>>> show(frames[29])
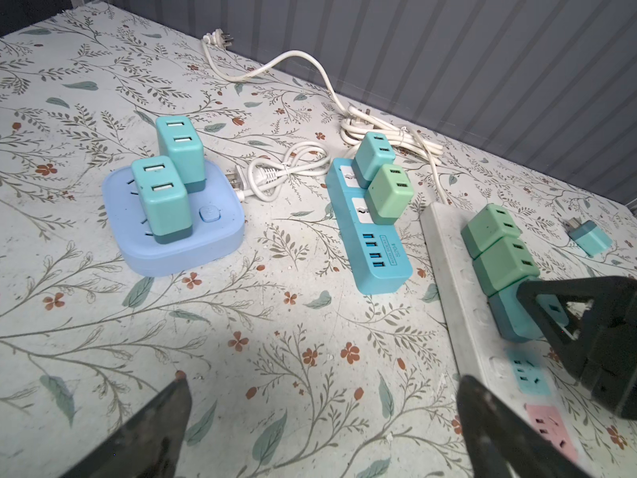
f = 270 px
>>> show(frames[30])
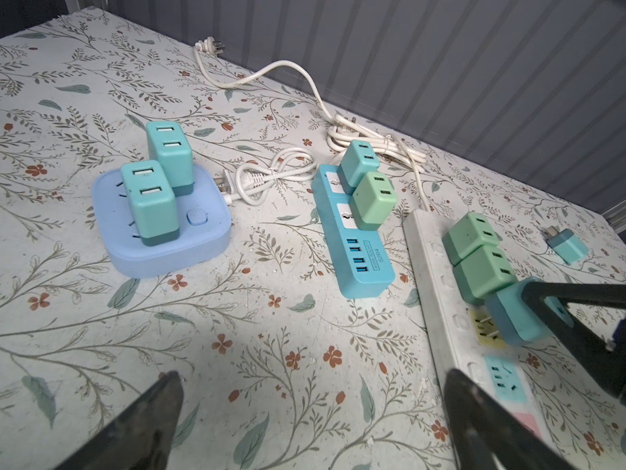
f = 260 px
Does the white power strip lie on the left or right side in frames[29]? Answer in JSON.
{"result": "right"}
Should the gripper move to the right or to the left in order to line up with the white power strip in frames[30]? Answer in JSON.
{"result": "right"}
